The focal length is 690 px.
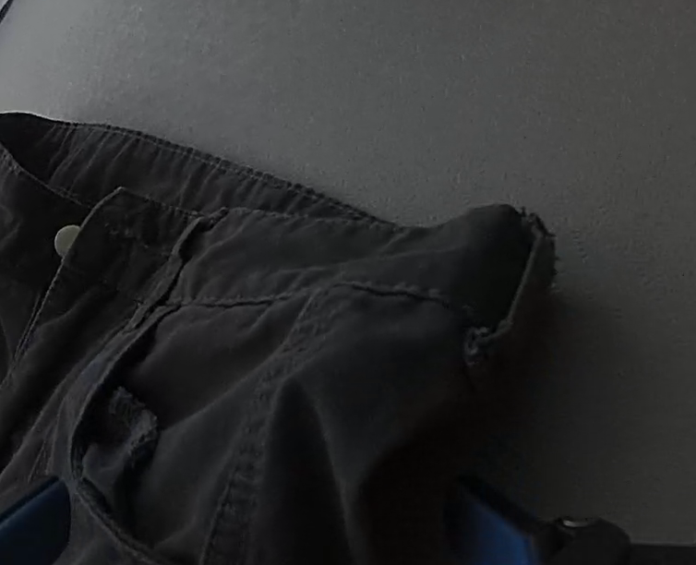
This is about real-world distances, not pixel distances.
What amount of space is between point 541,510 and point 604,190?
0.084 meters

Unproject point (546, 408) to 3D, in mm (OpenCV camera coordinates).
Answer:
(50, 31, 165)

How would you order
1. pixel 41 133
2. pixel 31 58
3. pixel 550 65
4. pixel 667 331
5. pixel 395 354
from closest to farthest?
1. pixel 395 354
2. pixel 667 331
3. pixel 550 65
4. pixel 41 133
5. pixel 31 58

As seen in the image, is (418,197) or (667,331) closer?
(667,331)

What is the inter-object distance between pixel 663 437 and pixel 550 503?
3.2 cm

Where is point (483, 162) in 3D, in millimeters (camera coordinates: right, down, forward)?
(40, -35, 196)

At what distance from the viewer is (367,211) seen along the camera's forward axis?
0.696 ft

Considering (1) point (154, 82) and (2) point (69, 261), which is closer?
(2) point (69, 261)

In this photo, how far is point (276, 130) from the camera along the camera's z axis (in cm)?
24.7

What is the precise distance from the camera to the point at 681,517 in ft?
0.452

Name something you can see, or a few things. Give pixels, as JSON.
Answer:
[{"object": "shorts", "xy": [232, 358]}]

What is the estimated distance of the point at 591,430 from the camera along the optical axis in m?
0.157

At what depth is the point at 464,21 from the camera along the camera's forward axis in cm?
21.5

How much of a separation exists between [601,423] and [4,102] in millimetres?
408

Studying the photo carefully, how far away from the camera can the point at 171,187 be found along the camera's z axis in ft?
0.829

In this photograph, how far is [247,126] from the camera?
10.09 inches

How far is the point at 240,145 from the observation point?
0.254 metres

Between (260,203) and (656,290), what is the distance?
12.8cm
